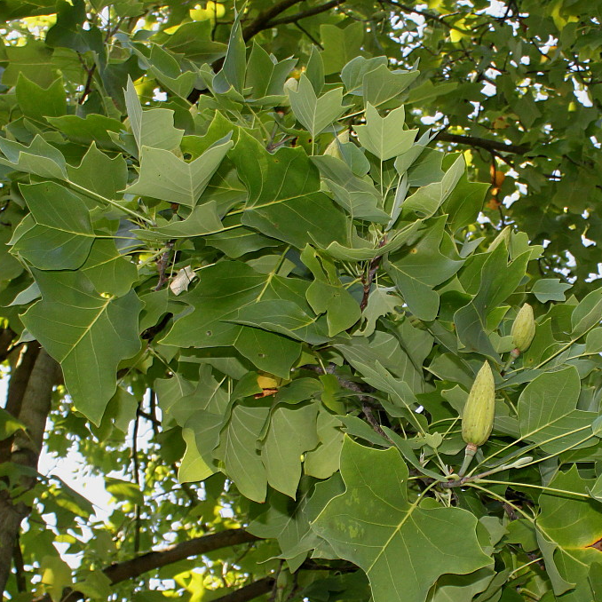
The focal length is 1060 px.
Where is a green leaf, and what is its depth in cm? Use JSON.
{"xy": [395, 534], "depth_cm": 76.8}
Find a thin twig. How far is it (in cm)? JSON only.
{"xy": [359, 392], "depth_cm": 90.5}
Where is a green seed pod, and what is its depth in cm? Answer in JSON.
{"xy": [479, 408], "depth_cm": 77.3}
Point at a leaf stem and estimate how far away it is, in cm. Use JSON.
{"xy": [534, 487], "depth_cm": 81.2}
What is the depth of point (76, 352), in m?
0.866
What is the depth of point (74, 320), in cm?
86.8
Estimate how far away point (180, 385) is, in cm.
105.3
